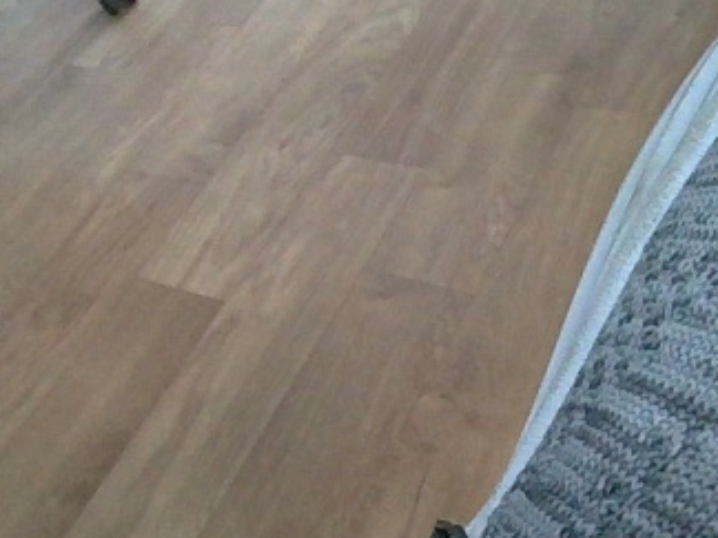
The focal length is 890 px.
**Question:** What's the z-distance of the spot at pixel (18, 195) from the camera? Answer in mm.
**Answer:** Roughly 977 mm from the viewpoint.

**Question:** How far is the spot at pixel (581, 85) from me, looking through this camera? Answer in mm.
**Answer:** I'd estimate 836 mm.

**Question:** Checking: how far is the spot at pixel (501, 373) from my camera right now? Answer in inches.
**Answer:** Looks like 26.0 in.

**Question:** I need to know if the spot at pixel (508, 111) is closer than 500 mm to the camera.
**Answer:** No.

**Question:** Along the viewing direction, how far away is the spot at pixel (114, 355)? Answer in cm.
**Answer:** Close to 79.3 cm.

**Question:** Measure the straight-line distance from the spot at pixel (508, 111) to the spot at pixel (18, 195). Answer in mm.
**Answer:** About 528 mm.

